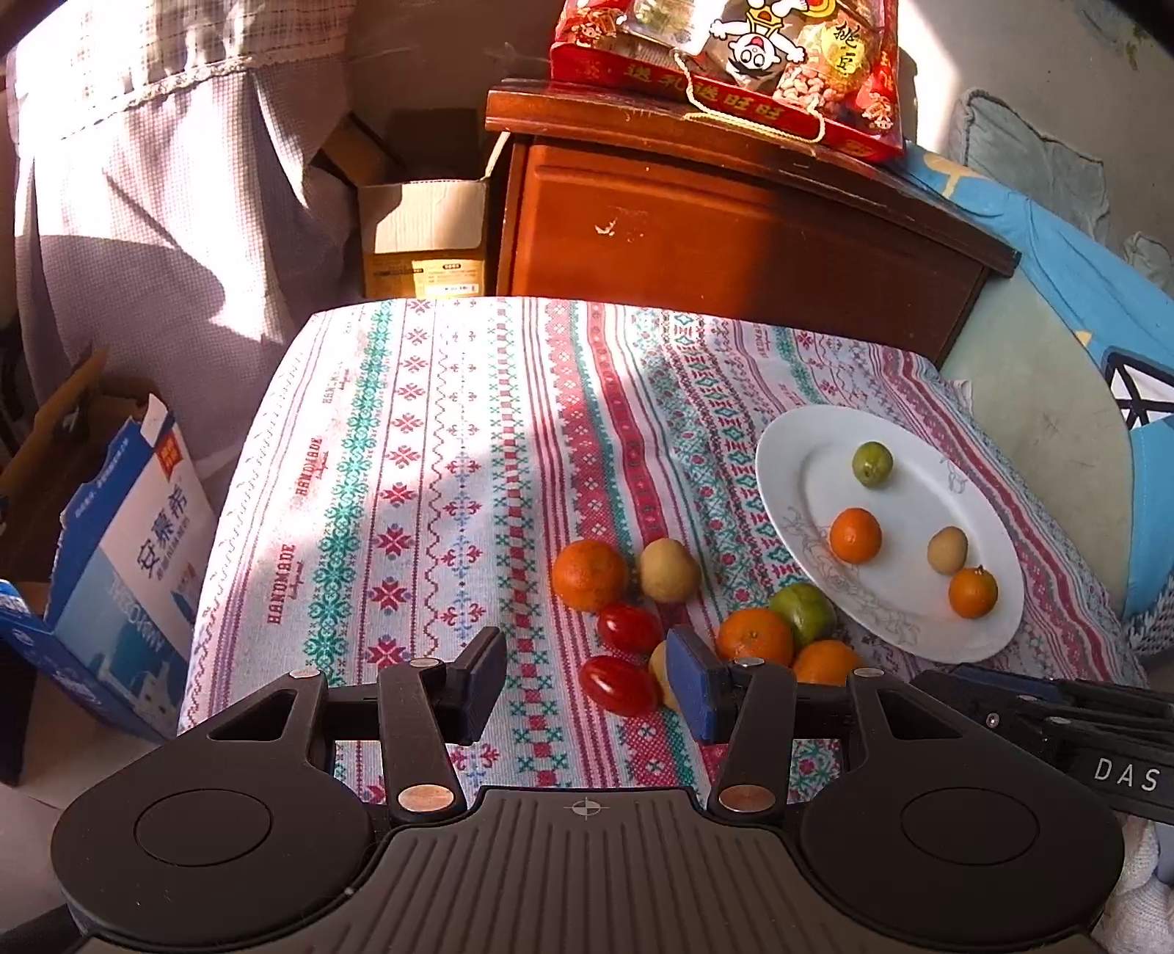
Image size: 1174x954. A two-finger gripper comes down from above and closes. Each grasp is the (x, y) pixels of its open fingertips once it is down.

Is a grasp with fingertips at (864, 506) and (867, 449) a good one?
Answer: Yes

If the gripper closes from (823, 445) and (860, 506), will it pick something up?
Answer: No

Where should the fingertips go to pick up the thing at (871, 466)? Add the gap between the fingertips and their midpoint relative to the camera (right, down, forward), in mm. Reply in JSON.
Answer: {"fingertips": [[835, 454], [894, 496]], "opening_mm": 48, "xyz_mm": [177, -21, 320]}

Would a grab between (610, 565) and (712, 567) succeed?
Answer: No

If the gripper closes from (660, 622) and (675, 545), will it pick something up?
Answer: Yes

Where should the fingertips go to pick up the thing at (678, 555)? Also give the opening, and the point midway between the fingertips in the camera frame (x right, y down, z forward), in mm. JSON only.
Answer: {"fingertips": [[632, 543], [699, 618]], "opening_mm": 47, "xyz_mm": [34, 32, 242]}

